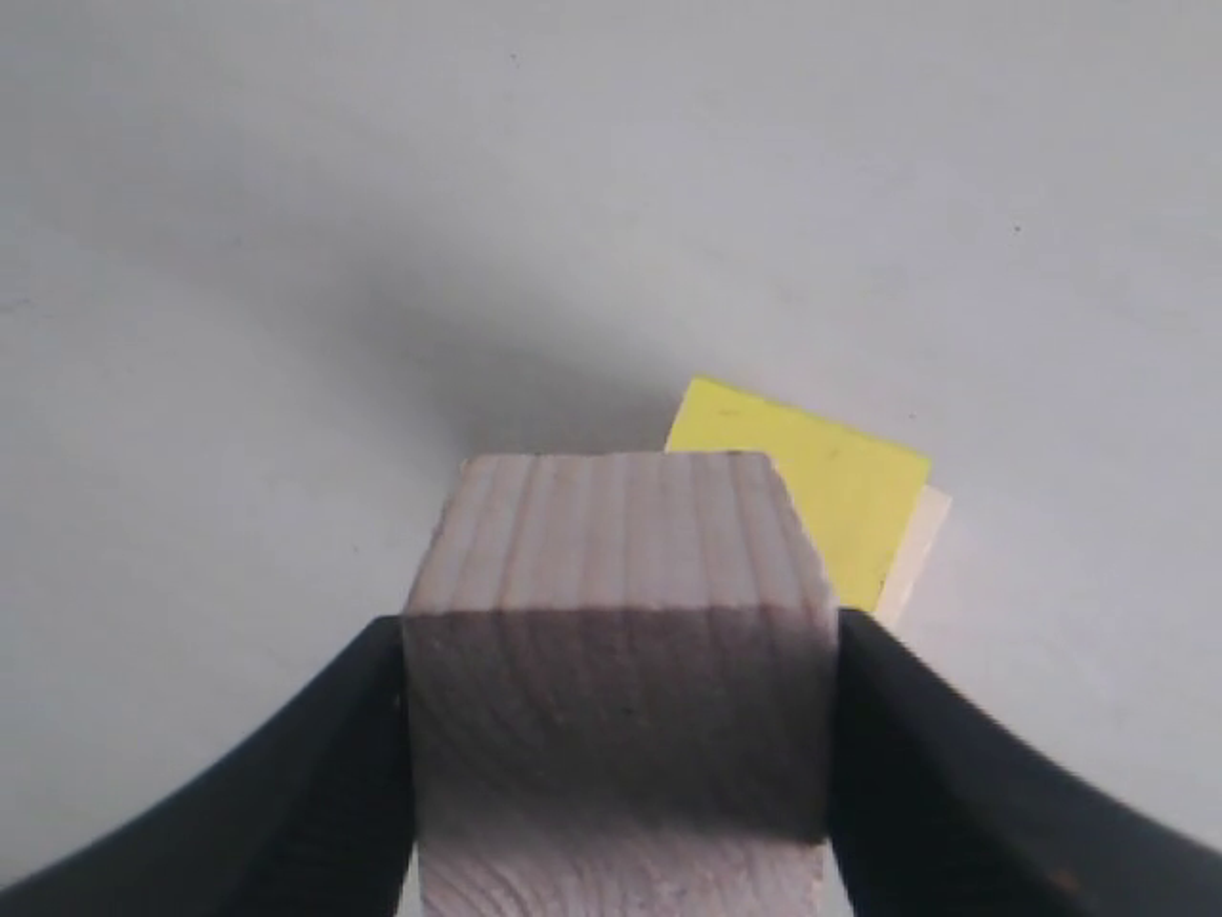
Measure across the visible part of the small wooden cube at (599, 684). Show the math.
Actual size ≈ 4.6 cm
Edge pixels: (409, 684), (831, 684)
Apparent size = 831 - 409 = 422 px
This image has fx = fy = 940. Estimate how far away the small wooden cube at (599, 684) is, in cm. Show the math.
Distance from the camera = focal length × actual size / apparent size = 940 × 4.6 / 422 = 10.2 cm
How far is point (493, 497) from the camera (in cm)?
12.6
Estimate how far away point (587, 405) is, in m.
0.388
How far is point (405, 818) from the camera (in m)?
0.105
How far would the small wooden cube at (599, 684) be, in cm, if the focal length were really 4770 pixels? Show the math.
Distance from the camera = focal length × actual size / apparent size = 4770 × 4.6 / 422 = 52.0 cm
